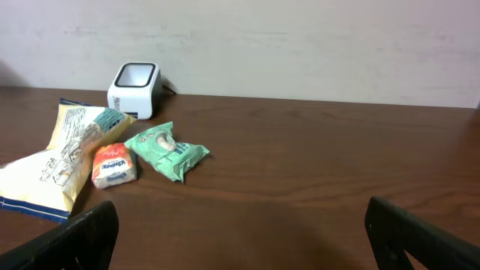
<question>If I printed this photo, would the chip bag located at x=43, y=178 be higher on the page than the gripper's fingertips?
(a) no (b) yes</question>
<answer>(b)</answer>
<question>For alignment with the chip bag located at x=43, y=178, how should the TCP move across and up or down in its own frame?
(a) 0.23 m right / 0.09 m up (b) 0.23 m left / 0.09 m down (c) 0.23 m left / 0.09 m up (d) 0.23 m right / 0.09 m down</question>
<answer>(b)</answer>
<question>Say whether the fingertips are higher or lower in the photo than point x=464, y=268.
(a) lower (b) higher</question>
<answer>(b)</answer>
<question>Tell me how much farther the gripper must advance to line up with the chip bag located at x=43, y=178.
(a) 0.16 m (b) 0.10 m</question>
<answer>(a)</answer>
